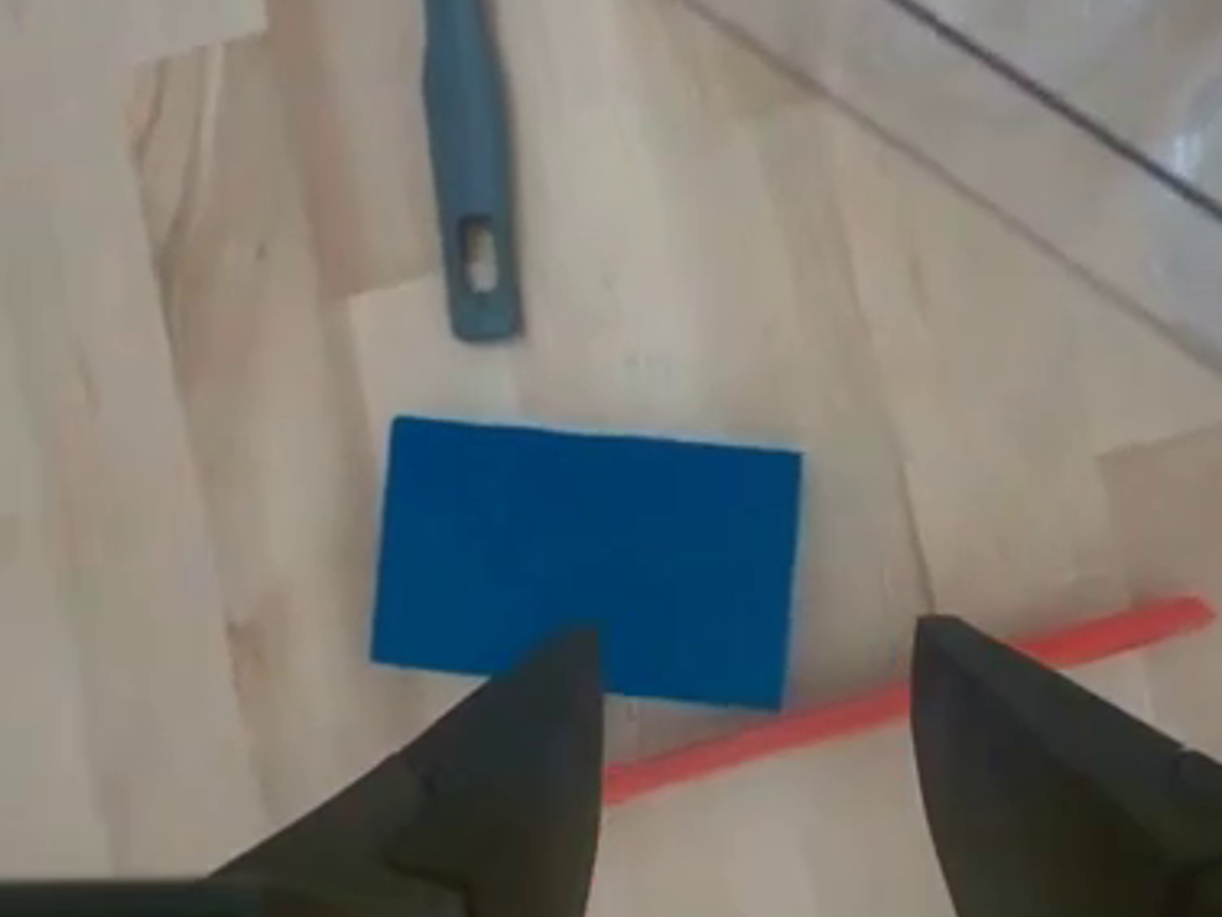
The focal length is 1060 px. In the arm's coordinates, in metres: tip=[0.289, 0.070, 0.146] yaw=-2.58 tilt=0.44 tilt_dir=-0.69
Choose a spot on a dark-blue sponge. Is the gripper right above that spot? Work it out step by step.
Dark-blue sponge: at (589, 554)
Spot straight below the gripper: (801, 592)
Error right in the picture: about -0.052 m
Error up in the picture: about 0.009 m
Picture right, in the arm's axes = (cos(yaw), sin(yaw)) = (cos(-2.58), sin(-2.58)) = (-0.846, -0.533)
Picture up, in the arm's axes = (-sin(yaw), cos(yaw)) = (0.533, -0.846)
Move = error right * picture right + error up * picture up = -0.052 * (-0.846, -0.533) + 0.009 * (0.533, -0.846) = (0.049, 0.020) m
Goal = tip + move = (0.289, 0.070) + (0.049, 0.020) = (0.338, 0.090) m
Length of the move = sqrt(0.049^2 + 0.020^2) = 0.053 m
Lined up (within 0.02 m)? 0.053 >= 0.02, so no
